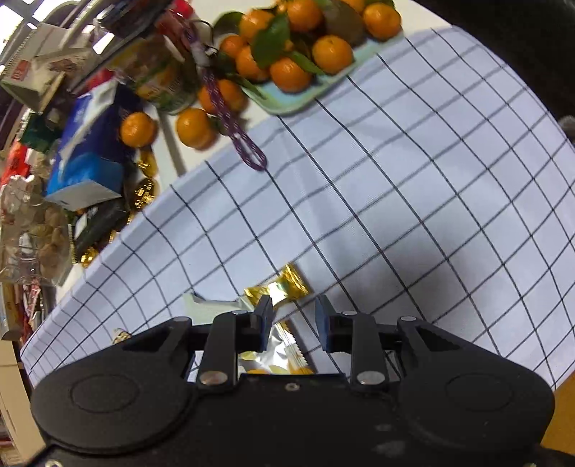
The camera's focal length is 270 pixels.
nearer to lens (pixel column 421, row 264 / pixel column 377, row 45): Pixel column 421, row 264
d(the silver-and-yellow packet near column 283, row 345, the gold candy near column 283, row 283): 4.9 cm
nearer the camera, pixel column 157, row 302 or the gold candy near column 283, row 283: The gold candy near column 283, row 283
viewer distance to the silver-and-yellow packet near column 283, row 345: 19.8 cm
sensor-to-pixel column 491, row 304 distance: 16.8 cm
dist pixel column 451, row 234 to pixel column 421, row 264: 3.5 cm
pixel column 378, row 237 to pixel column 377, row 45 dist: 20.9 cm
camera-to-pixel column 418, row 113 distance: 20.8 cm
